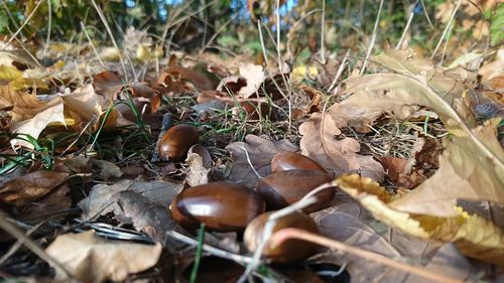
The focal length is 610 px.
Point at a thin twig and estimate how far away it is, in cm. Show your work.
Pixel: (210, 249)
Edge pixels: (166, 232), (249, 262)
Size in pixels = √((249 − 166)² + (262 − 232)²) = 88 px
Physical size ≈ 2.3 cm
Depth = focal length × physical size ÷ size in pixels = 610 × 2.3 ÷ 88 = 15.9 cm
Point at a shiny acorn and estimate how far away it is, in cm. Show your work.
Pixel: (217, 206)
Edge pixels: (170, 207), (264, 204)
Size in pixels = √((264 − 170)² + (207 − 204)²) = 94 px
Physical size ≈ 2.7 cm
Depth = focal length × physical size ÷ size in pixels = 610 × 2.7 ÷ 94 = 17.5 cm
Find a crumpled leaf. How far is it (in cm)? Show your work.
Pixel: (109, 199)
Edge pixels: (78, 204), (182, 186)
Size in pixels = √((182 − 78)² + (204 − 186)²) = 106 px
Physical size ≈ 3.5 cm
Depth = focal length × physical size ÷ size in pixels = 610 × 3.5 ÷ 106 = 20.1 cm
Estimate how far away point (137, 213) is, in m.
0.180
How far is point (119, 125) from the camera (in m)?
0.265
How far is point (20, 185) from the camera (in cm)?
19.4
